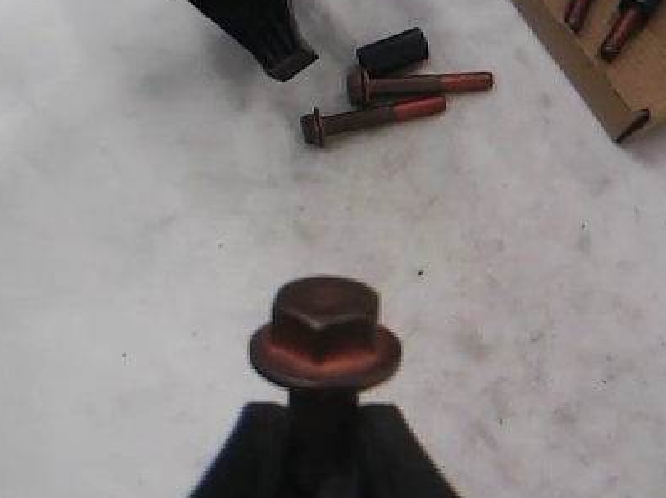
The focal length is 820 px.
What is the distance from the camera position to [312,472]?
4.17 inches

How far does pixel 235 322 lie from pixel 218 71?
13.4cm

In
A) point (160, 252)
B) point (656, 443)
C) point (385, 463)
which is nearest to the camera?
point (385, 463)

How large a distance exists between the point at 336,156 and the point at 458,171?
0.06 m

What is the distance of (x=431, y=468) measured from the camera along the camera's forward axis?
95mm

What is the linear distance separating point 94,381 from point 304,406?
31.0 centimetres

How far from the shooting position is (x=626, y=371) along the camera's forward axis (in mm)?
383

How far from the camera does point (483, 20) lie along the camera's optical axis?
0.43 metres

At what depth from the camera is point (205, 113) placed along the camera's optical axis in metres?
0.42

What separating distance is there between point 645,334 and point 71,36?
0.33 meters

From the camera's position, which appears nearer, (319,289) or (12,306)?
(319,289)

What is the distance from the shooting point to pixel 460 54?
1.399 ft

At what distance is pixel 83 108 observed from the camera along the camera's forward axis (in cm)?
42.5

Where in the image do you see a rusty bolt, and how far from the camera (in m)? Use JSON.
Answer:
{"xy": [324, 334], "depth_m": 0.100}

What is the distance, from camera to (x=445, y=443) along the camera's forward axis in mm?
378

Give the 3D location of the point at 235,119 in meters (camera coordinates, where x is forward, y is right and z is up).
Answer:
(0.421, -0.050, 0.066)

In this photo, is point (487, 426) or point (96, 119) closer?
point (487, 426)

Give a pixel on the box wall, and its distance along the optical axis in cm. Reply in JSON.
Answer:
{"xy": [542, 20], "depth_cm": 40.9}

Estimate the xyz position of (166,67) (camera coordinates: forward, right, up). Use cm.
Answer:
(42.9, -8.7, 9.5)
